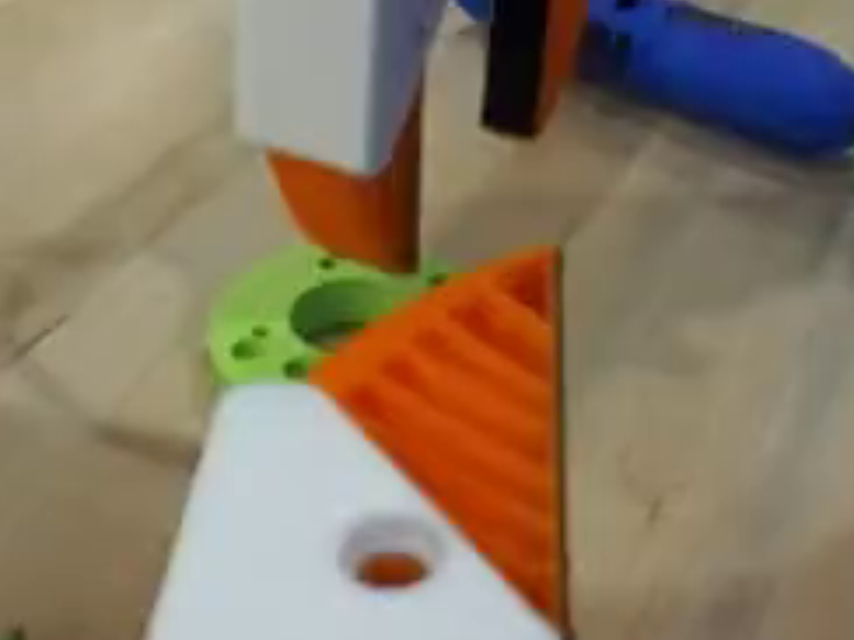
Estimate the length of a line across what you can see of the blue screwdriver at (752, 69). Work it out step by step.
Real size ≈ 4.3 cm
Opposite edges: (732, 130), (765, 31)
Size in the image = sqrt((765 - 732)^2 + (130 - 31)^2) = 104 px
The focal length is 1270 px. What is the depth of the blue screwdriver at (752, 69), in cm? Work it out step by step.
Depth = focal length * real size / size in the image = 1270 * 4.3 / 104 = 52.5 cm
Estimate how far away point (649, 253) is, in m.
0.480
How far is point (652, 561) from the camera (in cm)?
36.3
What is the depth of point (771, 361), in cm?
43.3
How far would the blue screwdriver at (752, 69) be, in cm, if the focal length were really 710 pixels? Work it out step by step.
Depth = focal length * real size / size in the image = 710 * 4.3 / 104 = 29.4 cm
